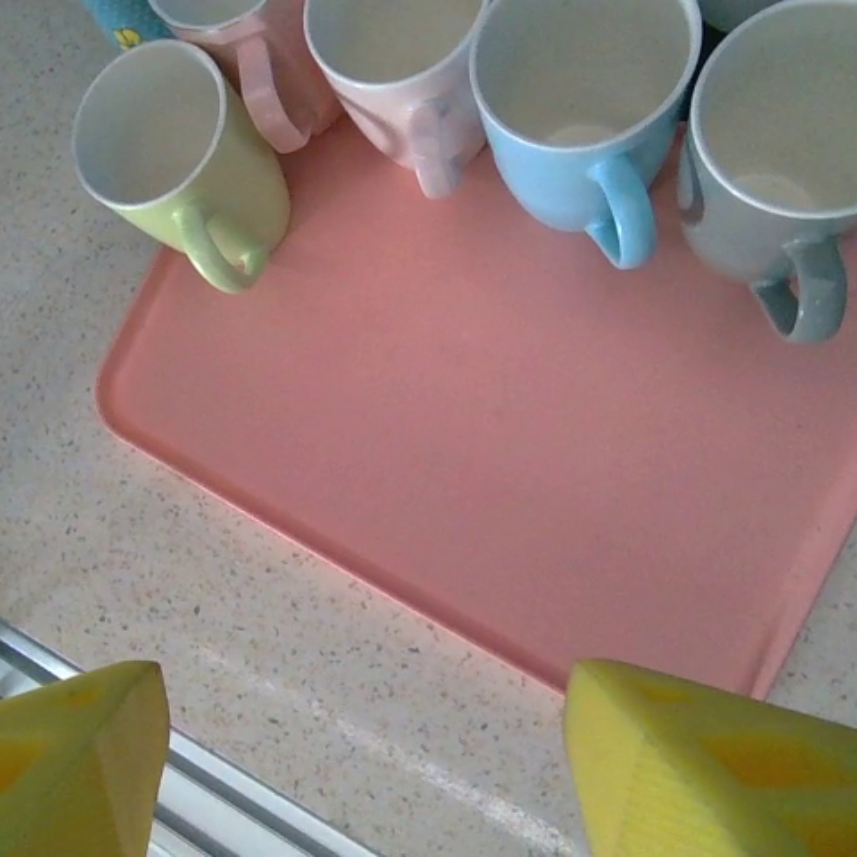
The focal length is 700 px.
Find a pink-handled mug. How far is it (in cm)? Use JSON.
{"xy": [254, 36], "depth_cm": 30.5}
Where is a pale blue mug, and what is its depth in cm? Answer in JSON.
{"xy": [579, 81], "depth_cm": 28.1}
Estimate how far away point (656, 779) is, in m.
0.068
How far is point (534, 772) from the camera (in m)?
0.324
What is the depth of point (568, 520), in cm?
33.3
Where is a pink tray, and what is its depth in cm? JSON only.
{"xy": [579, 459], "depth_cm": 33.5}
